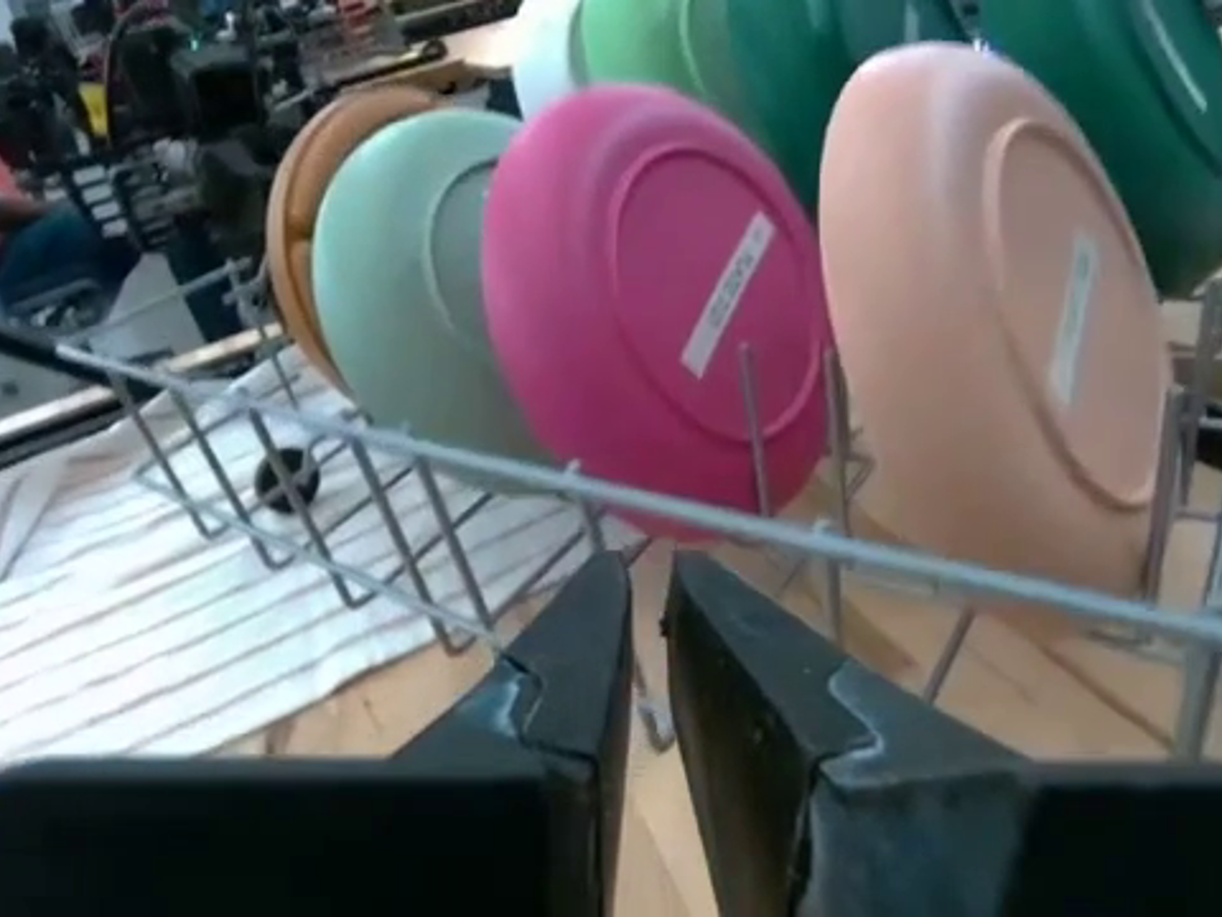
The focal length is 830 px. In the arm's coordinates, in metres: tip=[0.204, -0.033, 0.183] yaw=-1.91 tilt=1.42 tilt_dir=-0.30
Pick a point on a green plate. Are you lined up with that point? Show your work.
Green plate: pixel (1126, 59)
Where the gripper would land if lowered vertically: below the image
Gap right in the image ~ 0.226 m
Gap up in the image ~ 0.299 m
Image right, in the arm's axes = (cos(yaw), sin(yaw)) = (cos(-1.91), sin(-1.91)) = (-0.333, -0.943)
Image up, in the arm's axes = (-sin(yaw), cos(yaw)) = (0.943, -0.333)
Move = gap right * image right + gap up * image up = 0.226 * (-0.333, -0.943) + 0.299 * (0.943, -0.333) = (0.207, -0.313) m
Target = tip + move = (0.204, -0.033) + (0.207, -0.313) = (0.411, -0.346) m
Length of the move = sqrt(0.207**2 + (-0.313)**2) = 0.375 m
Lined up (within 0.02 m)? 0.375 >= 0.02, so no
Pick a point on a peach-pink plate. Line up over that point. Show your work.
Peach-pink plate: pixel (996, 322)
Where the gripper would land if lowered vertically: below the image
Gap right in the image ~ 0.093 m
Gap up in the image ~ 0.115 m
Image right, in the arm's axes = (cos(yaw), sin(yaw)) = (cos(-1.91), sin(-1.91)) = (-0.333, -0.943)
Image up, in the arm's axes = (-sin(yaw), cos(yaw)) = (0.943, -0.333)
Move = gap right * image right + gap up * image up = 0.093 * (-0.333, -0.943) + 0.115 * (0.943, -0.333) = (0.077, -0.126) m
Target = tip + move = (0.204, -0.033) + (0.077, -0.126) = (0.281, -0.159) m
Length of the move = sqrt(0.077**2 + (-0.126)**2) = 0.148 m
Lined up before the move (within 0.02 m)? 0.148 >= 0.02, so no
